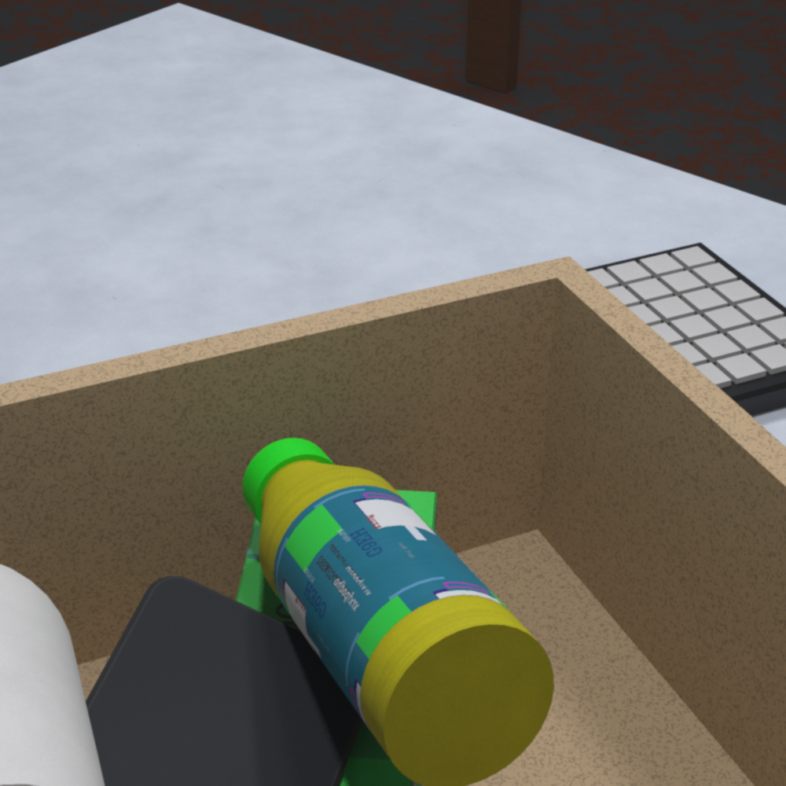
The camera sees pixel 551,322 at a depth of 57.4 centimetres.
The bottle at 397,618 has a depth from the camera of 38.6 centimetres.
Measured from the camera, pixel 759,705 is 50.3 centimetres away.
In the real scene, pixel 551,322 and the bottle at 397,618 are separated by 21.2 centimetres, point to point.
